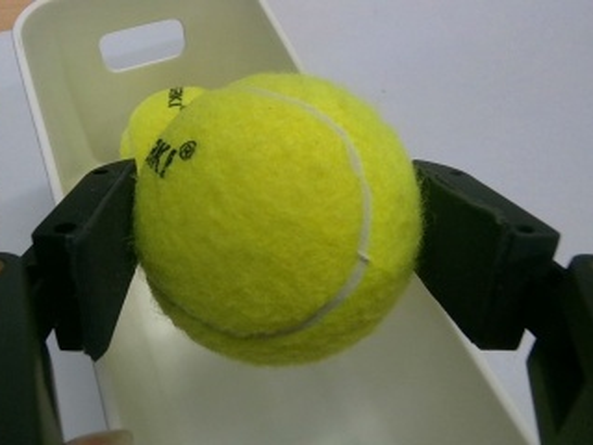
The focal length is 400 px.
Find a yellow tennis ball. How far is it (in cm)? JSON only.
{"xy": [275, 217], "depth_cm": 6.2}
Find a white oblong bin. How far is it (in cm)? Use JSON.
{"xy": [67, 91], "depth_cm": 19.0}
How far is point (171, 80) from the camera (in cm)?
21.1
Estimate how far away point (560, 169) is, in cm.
25.0
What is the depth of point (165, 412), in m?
0.181
